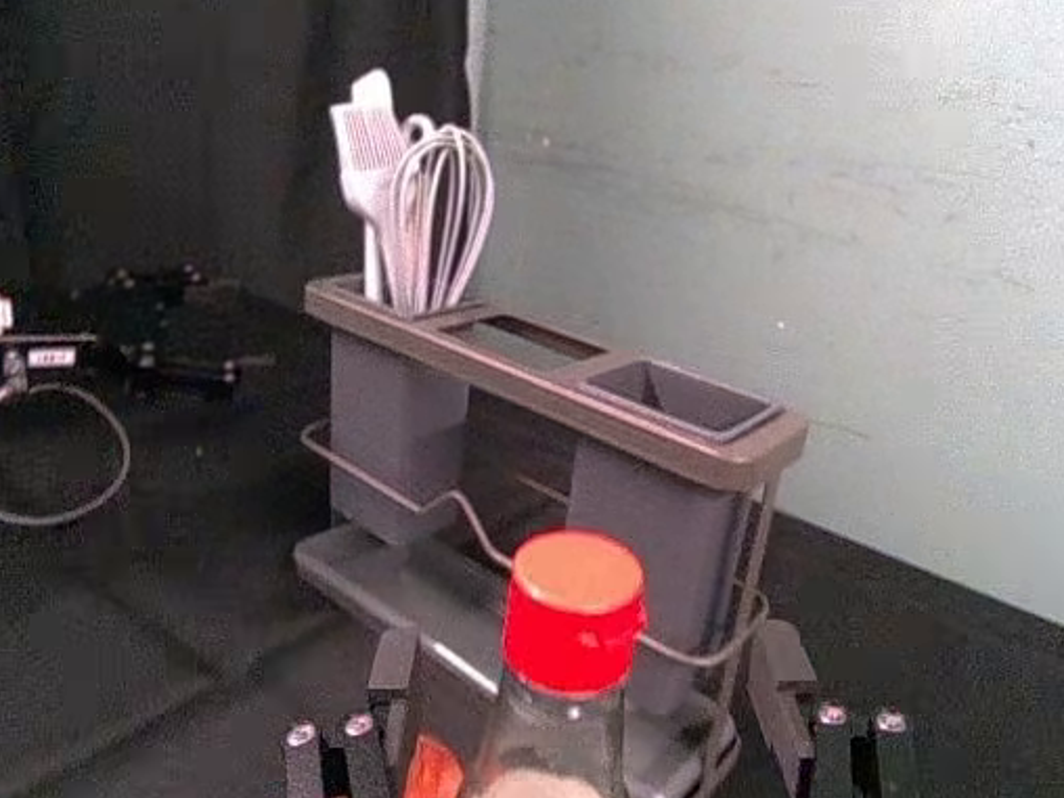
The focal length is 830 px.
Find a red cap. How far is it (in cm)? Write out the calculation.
Location: (577, 587)
Opposite edges: (507, 611), (644, 611)
Size in pixels = 644 - 507 = 137 px
Actual size ~ 2.8 cm
Depth = focal length * actual size / size in pixels = 830 * 2.8 / 137 = 17.0 cm
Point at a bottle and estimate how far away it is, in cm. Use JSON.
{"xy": [547, 759], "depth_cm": 16.9}
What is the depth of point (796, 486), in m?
0.876
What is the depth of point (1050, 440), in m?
0.717
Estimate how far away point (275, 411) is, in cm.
63.2
